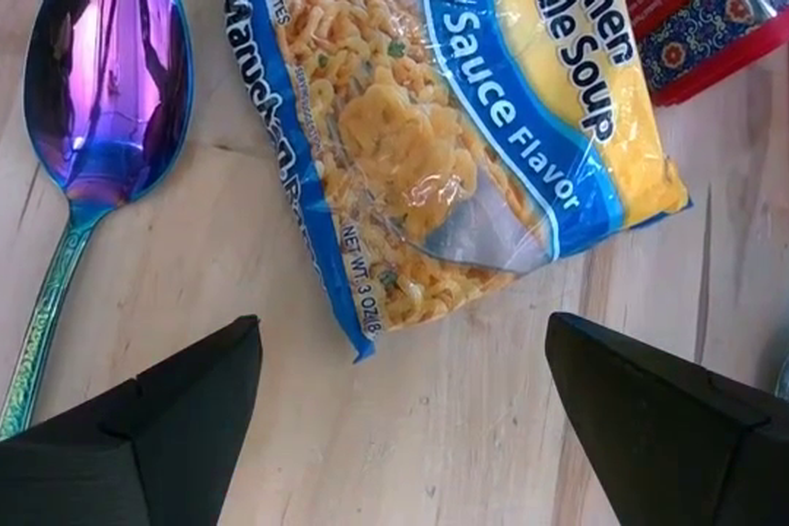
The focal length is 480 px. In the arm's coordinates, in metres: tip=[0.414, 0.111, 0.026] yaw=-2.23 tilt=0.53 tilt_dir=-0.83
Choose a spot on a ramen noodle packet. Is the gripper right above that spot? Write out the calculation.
Ramen noodle packet: pixel (456, 111)
Where the gripper would land: (396, 341)
Offset right in the picture ≈ 0.010 m
Offset up in the picture ≈ 0.056 m
Picture right, in the arm's axes = (cos(yaw), sin(yaw)) = (cos(-2.23), sin(-2.23)) = (-0.612, -0.790)
Picture up, in the arm's axes = (-sin(yaw), cos(yaw)) = (0.790, -0.612)
Move = offset right × picture right + offset up × picture up = 0.010 × (-0.612, -0.790) + 0.056 × (0.790, -0.612) = (0.038, -0.042) m
New position = tip + move = (0.414, 0.111) + (0.038, -0.042) = (0.452, 0.069) m
Length of the move = √(0.038² + (-0.042)²) = 0.057 m
Lined up (within 0.02 m)? 0.057 ≥ 0.02, so no
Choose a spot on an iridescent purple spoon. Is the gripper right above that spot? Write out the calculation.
Iridescent purple spoon: pixel (108, 56)
Where the gripper would land: (396, 341)
Offset right in the picture ≈ -0.075 m
Offset up in the picture ≈ 0.067 m
Picture right, in the arm's axes = (cos(yaw), sin(yaw)) = (cos(-2.23), sin(-2.23)) = (-0.612, -0.790)
Picture up, in the arm's axes = (-sin(yaw), cos(yaw)) = (0.790, -0.612)
Move = offset right × picture right + offset up × picture up = -0.075 × (-0.612, -0.790) + 0.067 × (0.790, -0.612) = (0.099, 0.018) m
New position = tip + move = (0.414, 0.111) + (0.099, 0.018) = (0.513, 0.129) m
Length of the move = √(0.099² + 0.018²) = 0.101 m
Lined up (within 0.02 m)? 0.101 ≥ 0.02, so no
